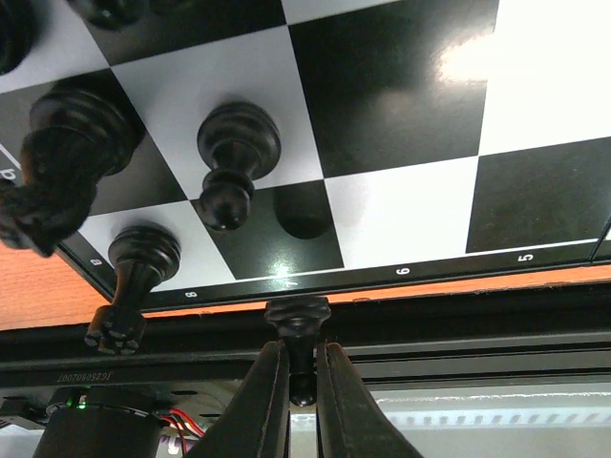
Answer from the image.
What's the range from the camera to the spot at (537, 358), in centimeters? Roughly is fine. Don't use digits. Eighteen centimetres.
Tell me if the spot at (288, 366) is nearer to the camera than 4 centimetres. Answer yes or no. No.
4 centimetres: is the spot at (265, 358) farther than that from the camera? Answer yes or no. Yes.
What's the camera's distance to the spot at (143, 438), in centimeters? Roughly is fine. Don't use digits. Twenty centimetres.
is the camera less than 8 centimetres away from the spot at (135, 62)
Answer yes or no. Yes.
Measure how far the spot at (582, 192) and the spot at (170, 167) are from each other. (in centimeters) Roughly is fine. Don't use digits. Nine centimetres.
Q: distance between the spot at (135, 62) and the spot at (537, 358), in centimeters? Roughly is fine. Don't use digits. Twenty centimetres.
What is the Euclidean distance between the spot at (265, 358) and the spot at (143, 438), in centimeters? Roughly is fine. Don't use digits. Seventeen centimetres.
